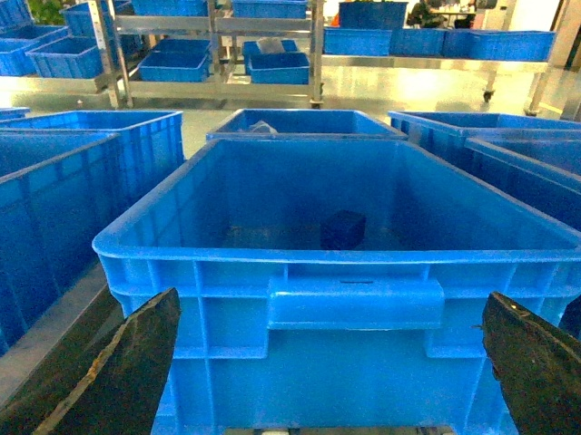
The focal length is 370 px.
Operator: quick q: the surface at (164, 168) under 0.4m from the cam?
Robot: No
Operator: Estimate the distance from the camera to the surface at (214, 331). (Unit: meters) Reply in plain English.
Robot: Maybe 0.236m.
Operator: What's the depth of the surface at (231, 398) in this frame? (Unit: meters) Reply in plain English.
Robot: 0.269m from the camera.
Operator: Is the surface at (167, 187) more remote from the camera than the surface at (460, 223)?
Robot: No
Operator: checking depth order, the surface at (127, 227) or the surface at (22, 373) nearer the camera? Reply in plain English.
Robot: The nearer one is the surface at (127, 227).
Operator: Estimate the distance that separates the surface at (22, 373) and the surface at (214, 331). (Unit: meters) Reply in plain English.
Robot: ~0.215m
